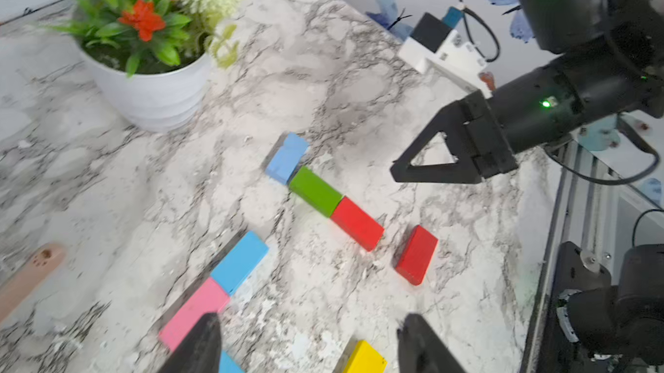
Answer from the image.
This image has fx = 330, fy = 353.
[INFO] the L-side red block at (423, 243) side-to-side offset from the fingertips: Right 13.9 cm.
[INFO] sideways offset of the crosswise red block at (351, 218) from fingertips: Right 5.0 cm.
[INFO] fingertips to the green block at (308, 186): 29.8 cm.
[INFO] the L-side red block at (423, 243) forward offset from fingertips along the tool axis: 24.1 cm.
